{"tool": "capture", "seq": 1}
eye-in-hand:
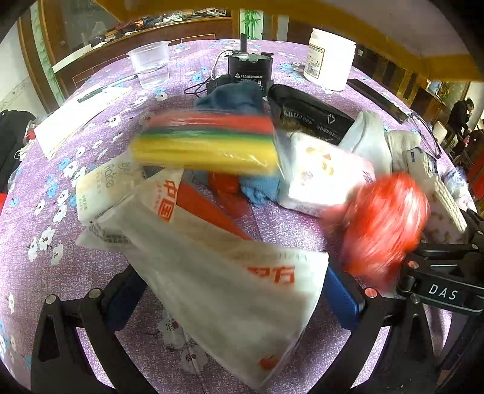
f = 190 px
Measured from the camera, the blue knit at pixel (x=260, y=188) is 112 mm away.
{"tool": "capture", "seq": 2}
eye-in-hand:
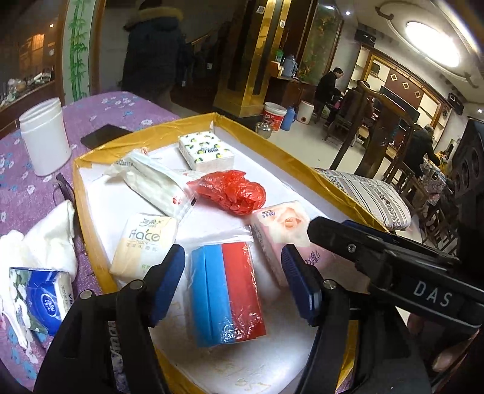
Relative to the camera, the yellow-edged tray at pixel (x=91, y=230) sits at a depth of 113 mm.
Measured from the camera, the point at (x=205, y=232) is 168 mm away.
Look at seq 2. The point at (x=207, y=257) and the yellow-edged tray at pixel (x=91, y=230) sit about 95 mm from each other.
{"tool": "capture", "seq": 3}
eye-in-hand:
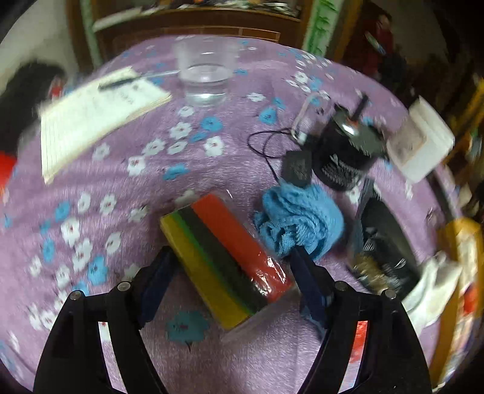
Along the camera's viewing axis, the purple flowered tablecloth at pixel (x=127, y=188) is 131 mm out.
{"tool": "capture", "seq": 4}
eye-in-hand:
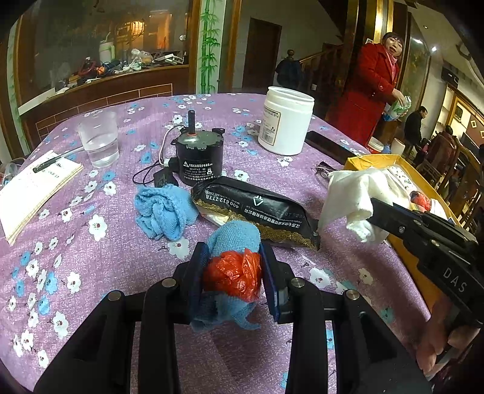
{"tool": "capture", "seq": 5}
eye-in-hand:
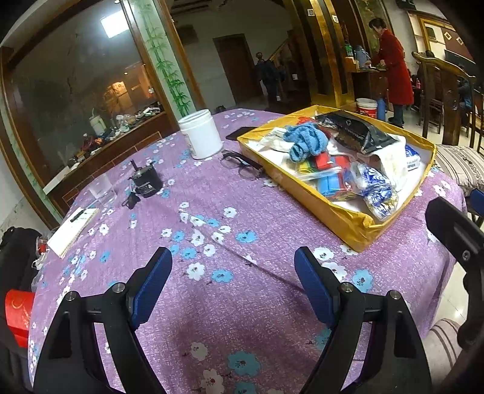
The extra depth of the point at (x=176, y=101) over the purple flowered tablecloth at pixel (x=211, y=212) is 937 mm.
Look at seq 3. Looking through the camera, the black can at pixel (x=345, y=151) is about 118 mm away.
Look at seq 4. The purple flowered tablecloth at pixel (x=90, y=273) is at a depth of 119 mm.
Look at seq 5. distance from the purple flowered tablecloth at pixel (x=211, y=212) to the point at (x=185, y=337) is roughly 164 mm
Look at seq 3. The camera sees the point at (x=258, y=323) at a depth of 96 mm.
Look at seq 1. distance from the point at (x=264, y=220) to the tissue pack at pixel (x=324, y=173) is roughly 48 mm
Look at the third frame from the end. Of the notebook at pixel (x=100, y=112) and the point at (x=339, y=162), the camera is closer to the point at (x=339, y=162).
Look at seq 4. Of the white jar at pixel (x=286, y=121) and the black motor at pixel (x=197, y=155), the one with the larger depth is the white jar.
